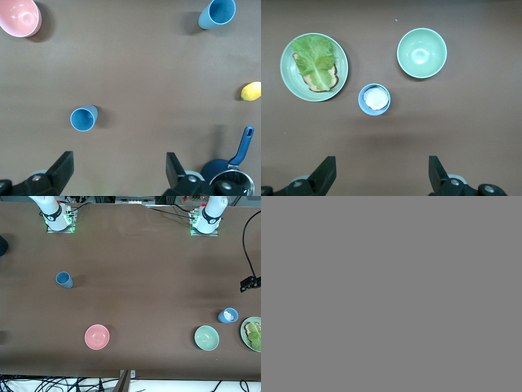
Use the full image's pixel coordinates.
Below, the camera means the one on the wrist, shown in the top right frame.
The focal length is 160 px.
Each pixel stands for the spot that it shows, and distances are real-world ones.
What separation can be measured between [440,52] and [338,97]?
0.331 metres

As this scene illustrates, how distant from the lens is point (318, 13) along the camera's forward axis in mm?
478

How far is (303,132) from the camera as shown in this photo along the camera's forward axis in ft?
1.638

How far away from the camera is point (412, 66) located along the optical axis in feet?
1.548

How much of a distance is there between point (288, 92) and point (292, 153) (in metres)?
0.194

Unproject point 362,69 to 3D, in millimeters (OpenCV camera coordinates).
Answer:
(-93, -92, 487)

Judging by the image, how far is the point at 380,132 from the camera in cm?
49.7

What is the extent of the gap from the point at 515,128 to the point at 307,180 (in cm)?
58.9

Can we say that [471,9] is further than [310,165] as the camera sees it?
No

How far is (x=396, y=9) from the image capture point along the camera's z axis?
47.6 cm

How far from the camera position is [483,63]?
1.580 feet

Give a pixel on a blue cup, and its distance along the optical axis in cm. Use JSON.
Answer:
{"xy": [374, 99], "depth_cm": 44.3}

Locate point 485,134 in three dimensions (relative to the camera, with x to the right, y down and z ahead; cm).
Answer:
(29.1, 11.0, 49.5)

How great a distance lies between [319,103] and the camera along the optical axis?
49.3cm

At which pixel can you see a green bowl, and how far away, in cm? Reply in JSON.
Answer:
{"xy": [422, 52], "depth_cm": 47.0}

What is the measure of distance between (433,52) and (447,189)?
42.1 centimetres

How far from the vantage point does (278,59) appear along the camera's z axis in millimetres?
486
